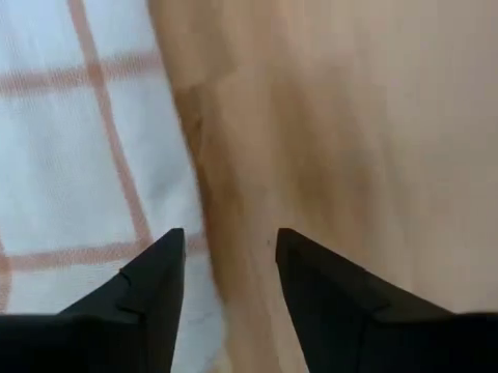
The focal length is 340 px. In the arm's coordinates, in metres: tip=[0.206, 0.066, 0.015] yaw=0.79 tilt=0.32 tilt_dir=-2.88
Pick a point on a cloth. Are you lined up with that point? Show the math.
Cloth: pixel (49, 155)
Going straight down, the gripper lands at: (246, 221)
Offset right in the image ≈ -0.088 m
Offset up in the image ≈ 0.024 m
Image right, in the arm's axes = (cos(yaw), sin(yaw)) = (cos(0.79), sin(0.79)) = (0.704, 0.710)
Image up, in the arm's axes = (-sin(yaw), cos(yaw)) = (-0.710, 0.704)
Move = offset right · image right + offset up · image up = -0.088 · (0.704, 0.710) + 0.024 · (-0.710, 0.704) = (-0.079, -0.046) m
Goal = tip + move = (0.206, 0.066) + (-0.079, -0.046) = (0.127, 0.020) m
Distance to move = √((-0.079)² + (-0.046)²) = 0.091 m
Lined up (within 0.02 m)? 0.091 ≥ 0.02, so no
